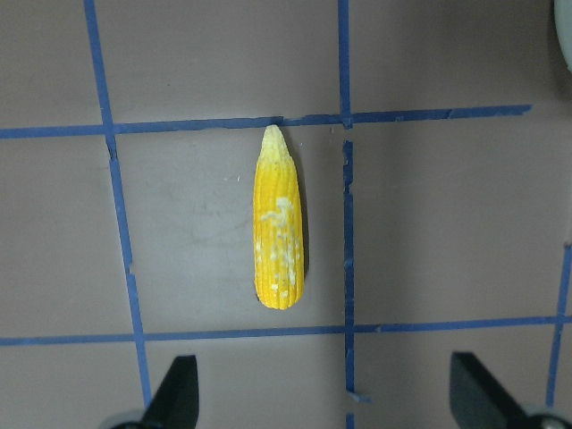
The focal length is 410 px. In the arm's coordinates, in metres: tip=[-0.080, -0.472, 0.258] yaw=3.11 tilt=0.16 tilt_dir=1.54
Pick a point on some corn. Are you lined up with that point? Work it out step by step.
Corn: pixel (277, 212)
Where the gripper would land: (300, 205)
Error right in the picture ≈ -0.022 m
Error up in the picture ≈ -0.004 m
Picture right, in the arm's axes = (cos(yaw), sin(yaw)) = (cos(3.11), sin(3.11)) = (-1.000, 0.032)
Picture up, in the arm's axes = (-sin(yaw), cos(yaw)) = (-0.032, -1.000)
Move = error right × picture right + error up × picture up = -0.022 × (-1.000, 0.032) + (-0.004) × (-0.032, -1.000) = (0.022, 0.003) m
New position = tip + move = (-0.080, -0.472) + (0.022, 0.003) = (-0.058, -0.469) m
Distance to move = √(0.022² + 0.003²) = 0.022 m
Lined up (within 0.02 m)? 0.022 ≥ 0.02, so no
